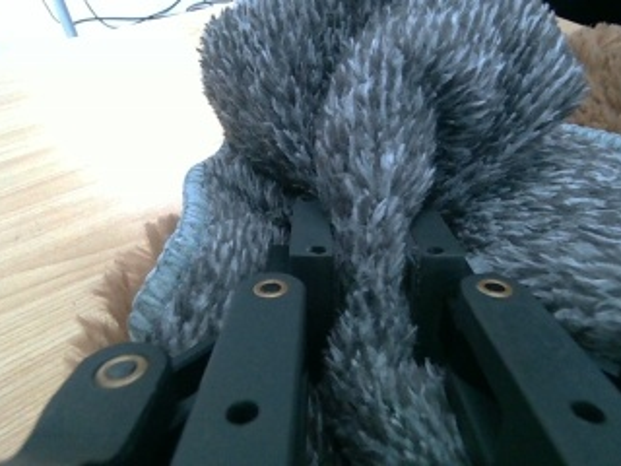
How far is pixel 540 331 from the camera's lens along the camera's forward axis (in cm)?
6.3

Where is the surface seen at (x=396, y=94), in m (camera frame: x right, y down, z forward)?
(0.018, -0.029, 0.087)

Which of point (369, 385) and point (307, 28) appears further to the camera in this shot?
point (307, 28)

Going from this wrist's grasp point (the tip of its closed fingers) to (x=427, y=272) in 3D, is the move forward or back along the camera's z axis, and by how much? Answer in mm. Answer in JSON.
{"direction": "back", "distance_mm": 27}

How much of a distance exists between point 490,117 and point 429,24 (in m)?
0.024

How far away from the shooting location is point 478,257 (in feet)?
0.322

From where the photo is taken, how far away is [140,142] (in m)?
0.293

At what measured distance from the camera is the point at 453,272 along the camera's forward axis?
8.1 centimetres

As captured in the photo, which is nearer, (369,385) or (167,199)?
(369,385)

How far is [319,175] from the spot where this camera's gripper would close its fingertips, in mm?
18

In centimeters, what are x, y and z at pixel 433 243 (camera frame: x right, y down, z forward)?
(2.5, 0.2, 8.4)

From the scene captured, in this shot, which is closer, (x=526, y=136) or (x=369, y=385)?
(x=369, y=385)

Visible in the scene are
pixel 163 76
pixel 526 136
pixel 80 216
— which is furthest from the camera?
pixel 163 76

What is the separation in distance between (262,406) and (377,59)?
0.235ft

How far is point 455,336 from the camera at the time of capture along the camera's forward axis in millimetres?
77

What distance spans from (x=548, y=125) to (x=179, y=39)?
15.43 inches

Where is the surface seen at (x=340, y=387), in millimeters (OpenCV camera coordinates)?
(6, 29, 79)

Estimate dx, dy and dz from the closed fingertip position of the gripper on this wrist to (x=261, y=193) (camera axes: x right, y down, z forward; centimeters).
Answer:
(-2.4, -0.6, 1.0)

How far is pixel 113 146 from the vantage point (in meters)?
0.291

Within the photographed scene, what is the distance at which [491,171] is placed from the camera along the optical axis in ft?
0.327

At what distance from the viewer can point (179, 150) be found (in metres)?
0.288

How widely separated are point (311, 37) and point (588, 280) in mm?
82

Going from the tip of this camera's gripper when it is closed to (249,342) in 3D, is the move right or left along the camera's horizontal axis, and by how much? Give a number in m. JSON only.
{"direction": "left", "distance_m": 0.019}

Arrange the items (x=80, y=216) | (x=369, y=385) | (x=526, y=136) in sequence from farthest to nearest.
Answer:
(x=80, y=216)
(x=526, y=136)
(x=369, y=385)

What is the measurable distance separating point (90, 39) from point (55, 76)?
0.239 ft

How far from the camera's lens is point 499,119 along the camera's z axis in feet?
0.310

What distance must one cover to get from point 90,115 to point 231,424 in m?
0.324
